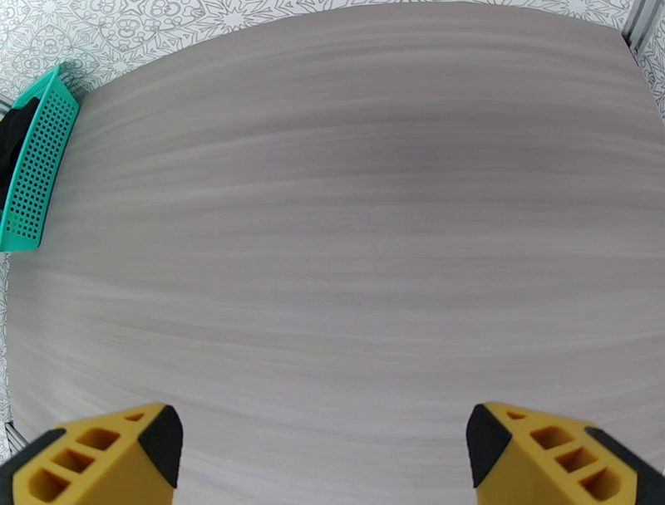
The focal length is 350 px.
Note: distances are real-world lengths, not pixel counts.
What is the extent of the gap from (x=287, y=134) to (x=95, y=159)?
0.330 metres

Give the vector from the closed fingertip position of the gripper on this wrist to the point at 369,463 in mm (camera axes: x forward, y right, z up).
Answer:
(166, 33, -126)

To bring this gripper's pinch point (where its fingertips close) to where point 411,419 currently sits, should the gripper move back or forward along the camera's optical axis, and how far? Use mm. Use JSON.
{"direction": "forward", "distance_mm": 164}

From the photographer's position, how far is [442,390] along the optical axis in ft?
0.829

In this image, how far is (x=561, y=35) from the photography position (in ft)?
0.883

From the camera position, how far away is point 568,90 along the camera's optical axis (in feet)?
0.854

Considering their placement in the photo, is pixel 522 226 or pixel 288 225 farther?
pixel 288 225

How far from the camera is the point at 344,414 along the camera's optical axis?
0.270 meters

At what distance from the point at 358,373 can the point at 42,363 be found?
0.517 m

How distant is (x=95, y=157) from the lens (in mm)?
425

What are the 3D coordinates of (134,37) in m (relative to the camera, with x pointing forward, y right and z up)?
(0.398, -0.308, 0.348)

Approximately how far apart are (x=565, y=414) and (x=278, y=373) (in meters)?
0.257

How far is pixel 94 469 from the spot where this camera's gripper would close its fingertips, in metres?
0.066

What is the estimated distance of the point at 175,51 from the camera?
0.419 metres

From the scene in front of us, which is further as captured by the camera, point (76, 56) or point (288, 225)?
point (76, 56)

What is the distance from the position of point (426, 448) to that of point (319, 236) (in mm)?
204

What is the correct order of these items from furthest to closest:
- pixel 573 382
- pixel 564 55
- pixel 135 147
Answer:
pixel 135 147
pixel 564 55
pixel 573 382

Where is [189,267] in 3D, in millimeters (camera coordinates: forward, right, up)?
(335, -141, -11)

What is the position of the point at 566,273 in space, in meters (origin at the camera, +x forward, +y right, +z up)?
(0.240, 0.199, -0.014)

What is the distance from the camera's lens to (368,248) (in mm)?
289

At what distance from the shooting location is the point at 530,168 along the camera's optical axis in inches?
10.33

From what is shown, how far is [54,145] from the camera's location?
43.6cm

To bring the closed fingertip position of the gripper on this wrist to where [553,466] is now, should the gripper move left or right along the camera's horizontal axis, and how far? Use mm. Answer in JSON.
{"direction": "right", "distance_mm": 46}

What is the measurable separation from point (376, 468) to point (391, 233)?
0.659ft

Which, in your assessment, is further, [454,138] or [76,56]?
[76,56]

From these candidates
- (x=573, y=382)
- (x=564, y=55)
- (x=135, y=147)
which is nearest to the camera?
(x=573, y=382)

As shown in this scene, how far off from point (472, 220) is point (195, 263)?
10.31 inches
